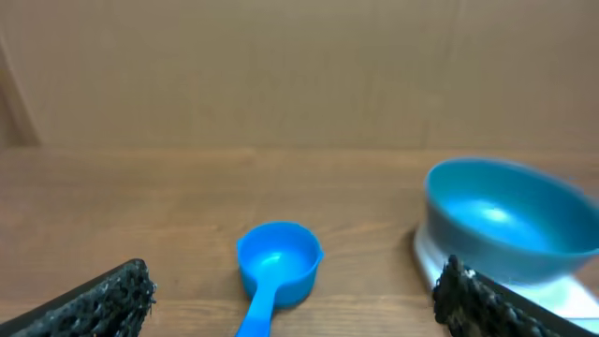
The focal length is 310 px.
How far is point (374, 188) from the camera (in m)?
0.517
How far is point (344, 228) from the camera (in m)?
0.425
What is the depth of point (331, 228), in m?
0.425
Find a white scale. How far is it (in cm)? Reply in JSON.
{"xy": [562, 295], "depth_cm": 30.8}
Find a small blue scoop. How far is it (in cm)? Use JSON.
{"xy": [279, 252], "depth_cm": 36.2}
